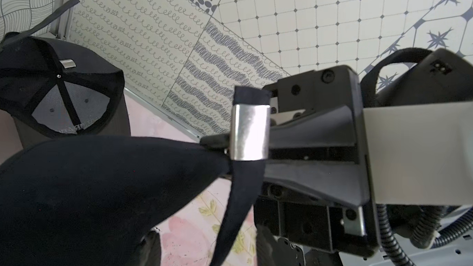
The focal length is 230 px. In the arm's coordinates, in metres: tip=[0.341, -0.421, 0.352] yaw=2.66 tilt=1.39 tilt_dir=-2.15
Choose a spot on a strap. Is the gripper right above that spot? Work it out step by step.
Strap: at (243, 191)
Going straight down, the gripper lands at: (208, 242)
Gap right in the picture ≈ 0.003 m
Gap up in the picture ≈ 0.008 m
Picture right, in the arm's axes = (cos(yaw), sin(yaw)) = (cos(2.66), sin(2.66)) = (-0.886, 0.463)
Picture up, in the arm's axes = (-sin(yaw), cos(yaw)) = (-0.463, -0.886)
Move = gap right × picture right + gap up × picture up = 0.003 × (-0.886, 0.463) + 0.008 × (-0.463, -0.886) = (-0.006, -0.006) m
Target = tip + move = (0.341, -0.421) + (-0.006, -0.006) = (0.335, -0.427) m
Length of the move = √((-0.006)² + (-0.006)²) = 0.008 m
Lined up (within 0.02 m)? 0.008 < 0.02, so yes
